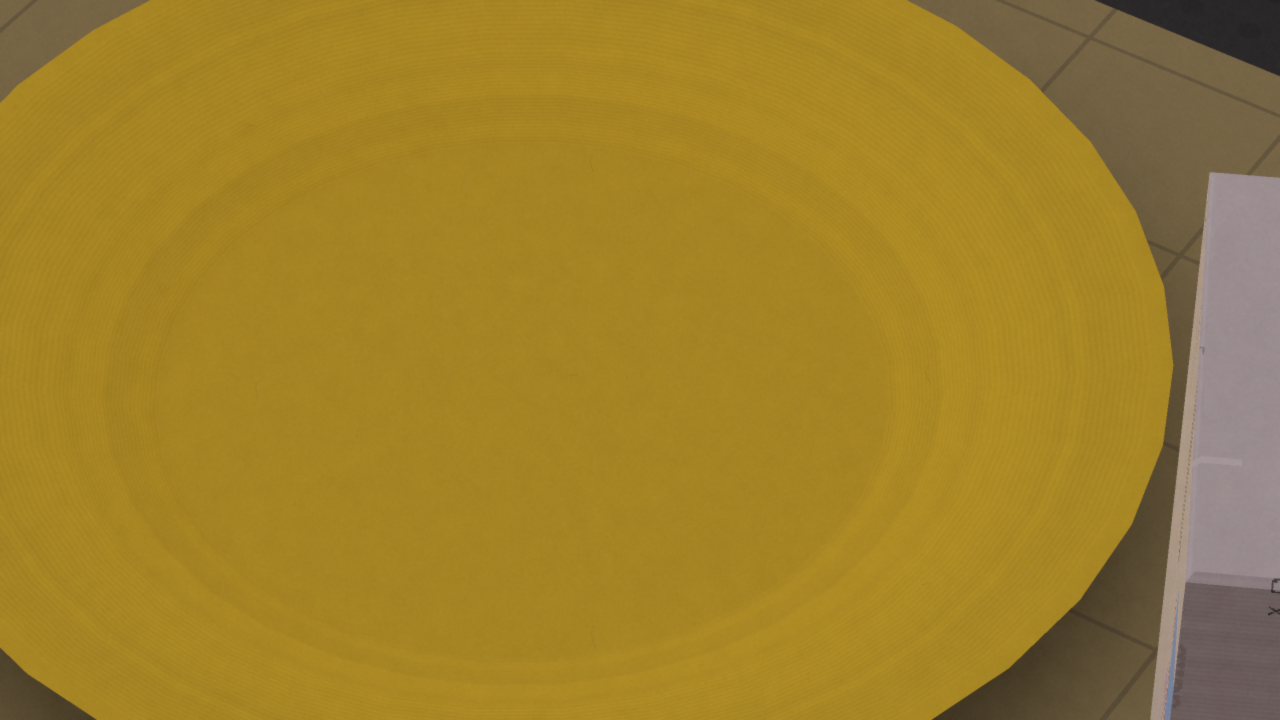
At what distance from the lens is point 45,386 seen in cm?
75.5

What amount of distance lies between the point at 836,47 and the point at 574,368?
0.247ft

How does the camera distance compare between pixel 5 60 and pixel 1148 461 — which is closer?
pixel 1148 461

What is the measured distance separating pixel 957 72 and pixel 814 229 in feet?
0.115

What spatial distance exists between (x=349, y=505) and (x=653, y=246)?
71 millimetres

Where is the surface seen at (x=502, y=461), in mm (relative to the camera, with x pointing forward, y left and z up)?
(753, 20, -15)

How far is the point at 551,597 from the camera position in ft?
2.407

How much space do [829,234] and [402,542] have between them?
91mm

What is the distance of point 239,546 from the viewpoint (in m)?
0.741

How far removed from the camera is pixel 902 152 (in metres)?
0.791

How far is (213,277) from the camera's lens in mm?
781

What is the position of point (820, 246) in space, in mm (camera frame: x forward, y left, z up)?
(786, -28, 17)

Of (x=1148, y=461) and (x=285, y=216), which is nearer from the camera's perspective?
(x=1148, y=461)

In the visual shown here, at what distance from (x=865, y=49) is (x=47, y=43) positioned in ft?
0.437

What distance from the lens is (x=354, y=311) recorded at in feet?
2.546

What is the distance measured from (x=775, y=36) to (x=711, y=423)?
0.079 m

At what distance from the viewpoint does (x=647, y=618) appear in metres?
0.731

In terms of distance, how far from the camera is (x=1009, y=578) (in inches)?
28.45

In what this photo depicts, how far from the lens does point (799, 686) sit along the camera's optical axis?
710 millimetres

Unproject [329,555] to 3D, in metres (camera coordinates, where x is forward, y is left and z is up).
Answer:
(0.740, 0.045, -0.028)
